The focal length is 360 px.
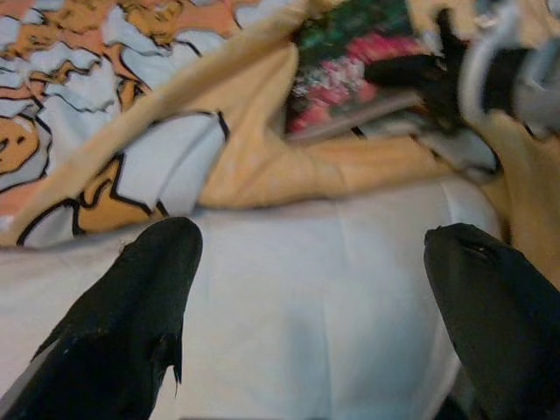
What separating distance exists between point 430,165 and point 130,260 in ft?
1.049

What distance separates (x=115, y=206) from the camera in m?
0.309

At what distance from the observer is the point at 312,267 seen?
1.009ft

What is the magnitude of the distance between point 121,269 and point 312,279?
0.242m

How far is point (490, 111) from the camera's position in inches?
10.45

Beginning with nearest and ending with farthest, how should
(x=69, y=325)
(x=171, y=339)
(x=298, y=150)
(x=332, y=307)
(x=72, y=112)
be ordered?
(x=69, y=325)
(x=171, y=339)
(x=332, y=307)
(x=298, y=150)
(x=72, y=112)

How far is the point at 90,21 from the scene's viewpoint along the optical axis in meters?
0.585

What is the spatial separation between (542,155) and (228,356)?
34.7cm

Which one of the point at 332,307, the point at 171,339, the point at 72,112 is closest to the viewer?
the point at 171,339

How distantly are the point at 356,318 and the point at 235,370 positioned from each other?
0.103 metres

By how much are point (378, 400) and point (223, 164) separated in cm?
23.4

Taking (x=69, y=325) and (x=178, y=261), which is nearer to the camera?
(x=69, y=325)

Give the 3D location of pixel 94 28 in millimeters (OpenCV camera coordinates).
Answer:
(-303, -296, 569)

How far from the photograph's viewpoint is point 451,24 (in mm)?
285

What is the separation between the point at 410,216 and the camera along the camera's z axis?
1.097 feet

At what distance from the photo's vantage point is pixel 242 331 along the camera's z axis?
281mm

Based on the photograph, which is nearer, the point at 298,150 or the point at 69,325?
the point at 69,325

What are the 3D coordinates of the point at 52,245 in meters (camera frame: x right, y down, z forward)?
(-0.216, 0.031, 0.334)

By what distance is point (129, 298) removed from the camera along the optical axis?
64 mm

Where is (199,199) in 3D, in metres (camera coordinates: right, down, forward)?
(-0.075, -0.012, 0.324)

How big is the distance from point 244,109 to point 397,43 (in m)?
0.160

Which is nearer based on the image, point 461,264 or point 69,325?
point 69,325

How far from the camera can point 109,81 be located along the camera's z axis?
0.457 m
